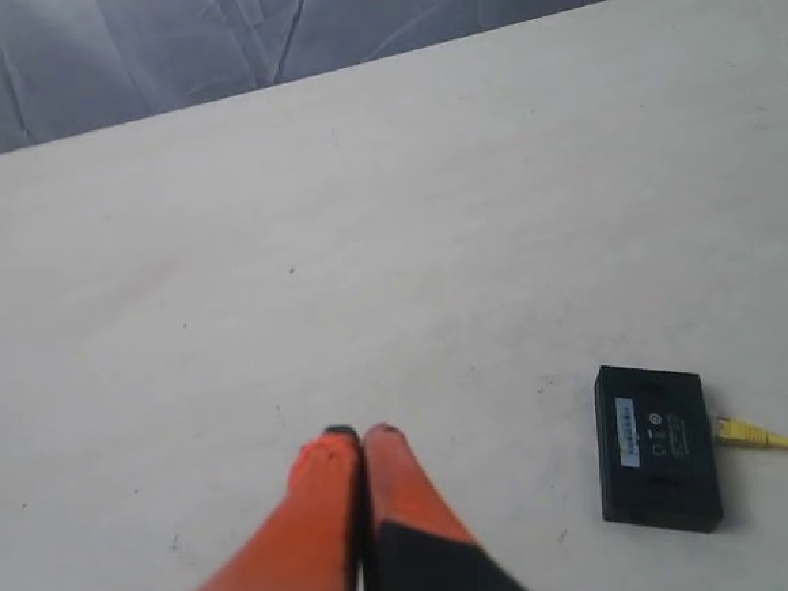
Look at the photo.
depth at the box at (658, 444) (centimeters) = 35.2
